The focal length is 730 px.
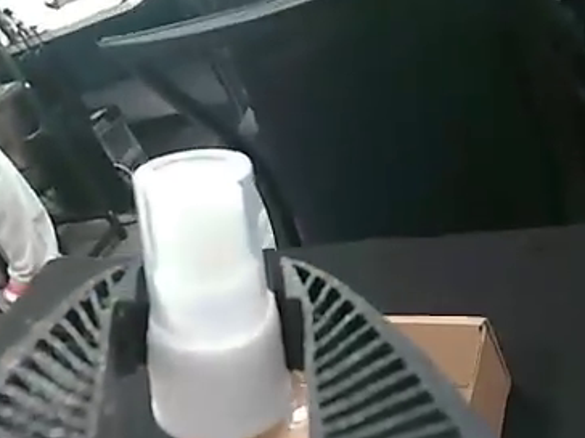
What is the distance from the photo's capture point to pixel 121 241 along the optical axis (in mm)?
2088

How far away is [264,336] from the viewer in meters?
0.12

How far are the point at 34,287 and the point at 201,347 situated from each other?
644 mm

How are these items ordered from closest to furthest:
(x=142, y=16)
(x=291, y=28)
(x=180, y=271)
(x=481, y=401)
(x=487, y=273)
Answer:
(x=180, y=271)
(x=481, y=401)
(x=487, y=273)
(x=291, y=28)
(x=142, y=16)

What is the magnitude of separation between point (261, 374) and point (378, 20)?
56.5cm

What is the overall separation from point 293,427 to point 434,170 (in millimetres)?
397

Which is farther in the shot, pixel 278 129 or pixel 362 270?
pixel 278 129

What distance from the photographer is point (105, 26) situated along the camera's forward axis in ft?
6.22

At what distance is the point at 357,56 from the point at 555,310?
0.33m

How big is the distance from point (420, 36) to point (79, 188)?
5.677 ft

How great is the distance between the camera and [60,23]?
2.06 meters

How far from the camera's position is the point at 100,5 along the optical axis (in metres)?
2.00

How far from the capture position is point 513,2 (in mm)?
631

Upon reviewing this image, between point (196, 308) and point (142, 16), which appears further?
point (142, 16)

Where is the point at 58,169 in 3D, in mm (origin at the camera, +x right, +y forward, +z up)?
(-713, 2176, 151)

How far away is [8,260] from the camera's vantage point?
194.0 cm

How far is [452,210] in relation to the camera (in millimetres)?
789

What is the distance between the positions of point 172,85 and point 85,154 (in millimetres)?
1438

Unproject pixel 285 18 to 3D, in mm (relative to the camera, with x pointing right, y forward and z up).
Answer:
(-6, 659, 186)

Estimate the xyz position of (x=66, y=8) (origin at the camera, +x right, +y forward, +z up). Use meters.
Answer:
(-0.696, 2.164, 0.648)

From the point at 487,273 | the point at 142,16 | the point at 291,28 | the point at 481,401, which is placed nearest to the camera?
the point at 481,401

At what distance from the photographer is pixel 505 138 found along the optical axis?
2.352 feet

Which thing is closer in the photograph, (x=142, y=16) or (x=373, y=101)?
(x=373, y=101)
